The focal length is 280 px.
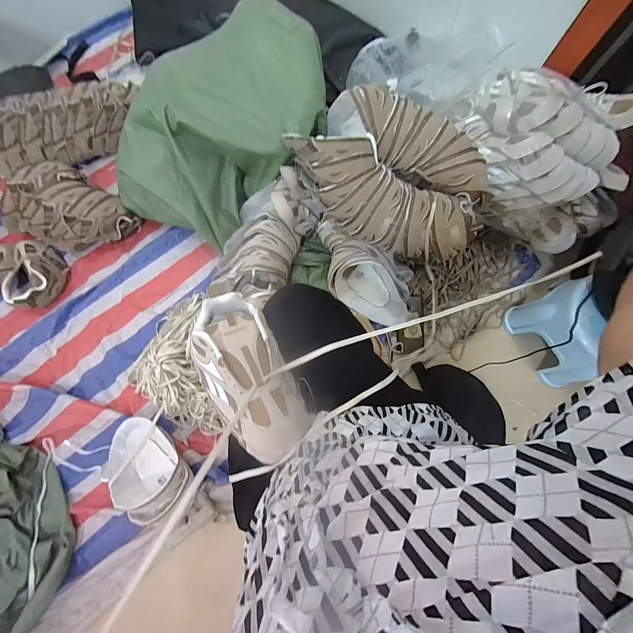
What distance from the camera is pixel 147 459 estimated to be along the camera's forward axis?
0.75 meters

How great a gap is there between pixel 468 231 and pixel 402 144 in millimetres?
259

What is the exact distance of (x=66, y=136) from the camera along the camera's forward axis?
0.93 m

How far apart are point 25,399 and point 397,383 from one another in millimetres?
1089

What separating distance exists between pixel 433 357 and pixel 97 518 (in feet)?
3.35

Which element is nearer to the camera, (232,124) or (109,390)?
(232,124)

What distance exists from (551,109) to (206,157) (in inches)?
33.00

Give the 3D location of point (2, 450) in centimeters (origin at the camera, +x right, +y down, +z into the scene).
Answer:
(-82.8, 35.2, 74.8)

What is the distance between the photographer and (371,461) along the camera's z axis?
253 millimetres

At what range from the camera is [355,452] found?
273 millimetres

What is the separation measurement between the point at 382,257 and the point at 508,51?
0.69 m

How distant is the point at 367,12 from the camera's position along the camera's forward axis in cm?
106.0

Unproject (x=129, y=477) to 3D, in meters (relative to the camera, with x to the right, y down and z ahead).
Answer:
(-0.474, 0.407, 0.720)

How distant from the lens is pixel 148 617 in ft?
2.52

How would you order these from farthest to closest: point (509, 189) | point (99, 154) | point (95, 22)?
point (95, 22)
point (99, 154)
point (509, 189)

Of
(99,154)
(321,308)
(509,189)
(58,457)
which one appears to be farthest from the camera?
(99,154)

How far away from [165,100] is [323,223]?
496 millimetres

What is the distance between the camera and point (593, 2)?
0.62 m

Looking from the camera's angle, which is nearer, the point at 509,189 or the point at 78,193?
the point at 509,189

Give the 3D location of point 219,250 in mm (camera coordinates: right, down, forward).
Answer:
(-303, -207, 883)

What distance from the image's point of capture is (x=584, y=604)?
4.58 inches

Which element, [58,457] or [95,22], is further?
[95,22]

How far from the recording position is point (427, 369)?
2.703 feet
